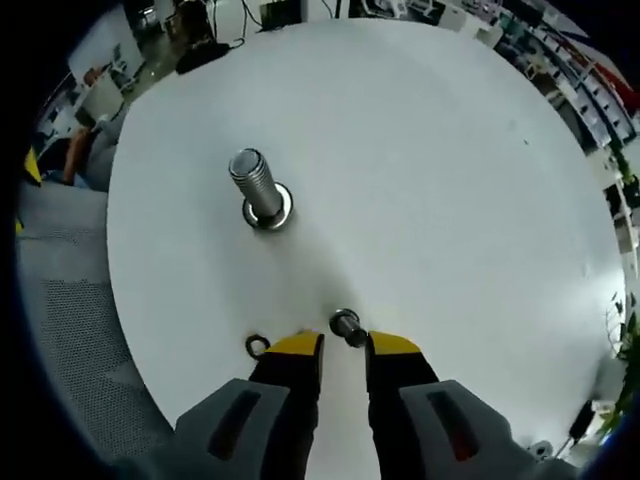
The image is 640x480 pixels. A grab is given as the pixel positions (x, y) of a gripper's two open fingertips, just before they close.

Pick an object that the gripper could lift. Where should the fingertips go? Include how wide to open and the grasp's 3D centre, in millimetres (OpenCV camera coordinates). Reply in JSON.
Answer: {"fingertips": [[230, 206], [287, 171]], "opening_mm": 41, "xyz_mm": [-46, -32, 120]}

